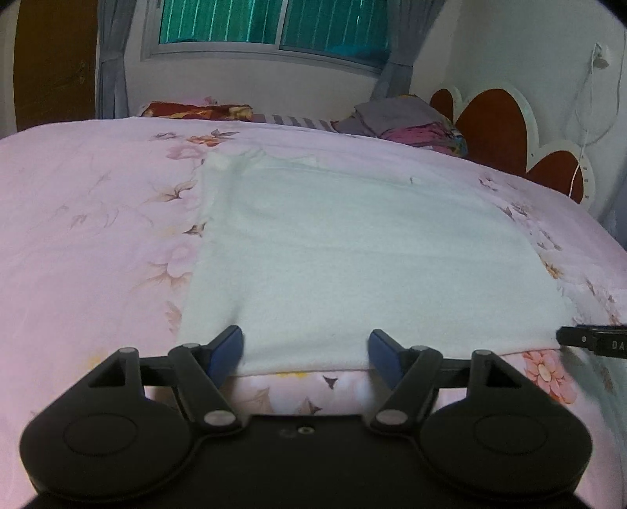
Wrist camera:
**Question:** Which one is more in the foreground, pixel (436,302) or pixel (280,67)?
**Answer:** Pixel (436,302)

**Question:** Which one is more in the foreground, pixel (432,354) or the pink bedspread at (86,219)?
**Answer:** Pixel (432,354)

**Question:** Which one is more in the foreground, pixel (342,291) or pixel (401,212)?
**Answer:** Pixel (342,291)

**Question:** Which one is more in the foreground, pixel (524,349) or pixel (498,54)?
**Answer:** Pixel (524,349)

